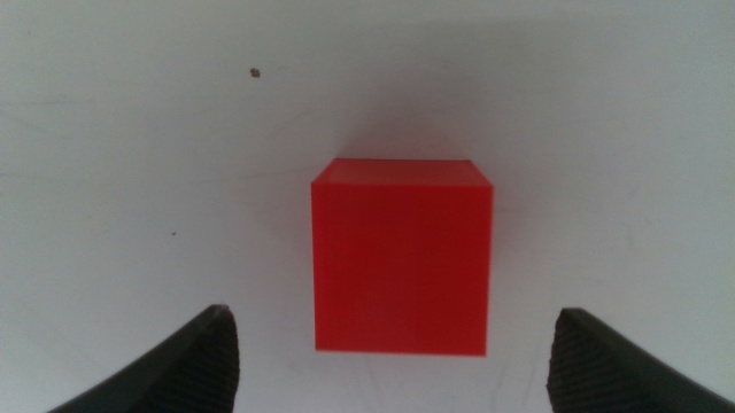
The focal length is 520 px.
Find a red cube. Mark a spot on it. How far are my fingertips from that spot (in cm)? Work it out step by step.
Where the fingertips would meet: at (392, 349), depth ≈ 11.9 cm
Red cube: at (401, 255), depth ≈ 13.2 cm
Forward = object depth − fingertip depth = 13.2 − 11.9 = 1.3 cm
Right of the fingertips ≈ 0.3 cm
Down from the fingertips ≈ -2.0 cm
Total distance = √(forward² + right² + down²) = √(1.3² + 0.3² + (-2.0)²) = 2.4 cm
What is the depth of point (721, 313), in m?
0.185
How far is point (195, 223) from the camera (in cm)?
18.9
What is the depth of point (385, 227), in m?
0.131
